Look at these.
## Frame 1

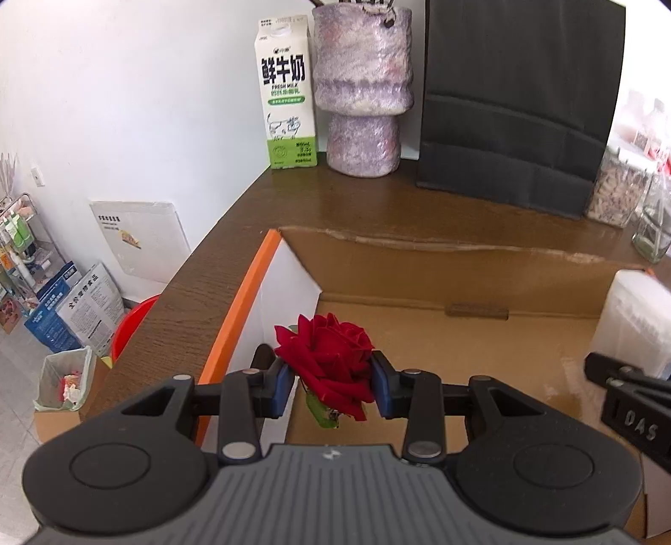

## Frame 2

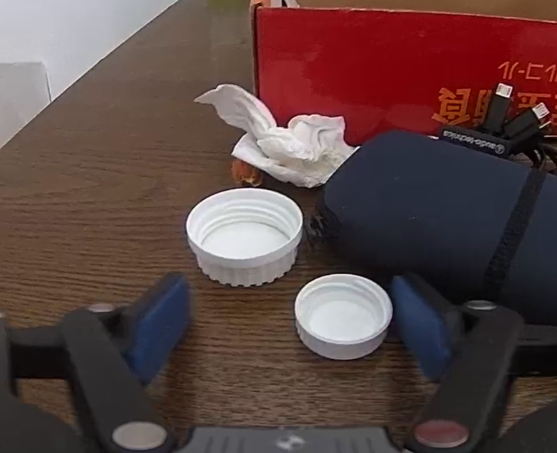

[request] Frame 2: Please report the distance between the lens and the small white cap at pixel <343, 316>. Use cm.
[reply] 15.7 centimeters.
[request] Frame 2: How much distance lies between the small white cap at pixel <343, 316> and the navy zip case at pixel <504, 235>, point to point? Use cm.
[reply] 5.7 centimeters.
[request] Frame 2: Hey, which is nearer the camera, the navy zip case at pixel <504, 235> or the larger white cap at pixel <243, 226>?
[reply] The navy zip case.
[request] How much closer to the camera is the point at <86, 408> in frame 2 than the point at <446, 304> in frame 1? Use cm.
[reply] 18.0 centimeters.
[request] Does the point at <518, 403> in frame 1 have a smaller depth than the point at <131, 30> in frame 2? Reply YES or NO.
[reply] YES.
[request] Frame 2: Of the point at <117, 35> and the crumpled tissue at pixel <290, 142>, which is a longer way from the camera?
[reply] The point at <117, 35>.
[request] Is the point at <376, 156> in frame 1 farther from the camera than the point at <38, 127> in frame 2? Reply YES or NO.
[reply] YES.
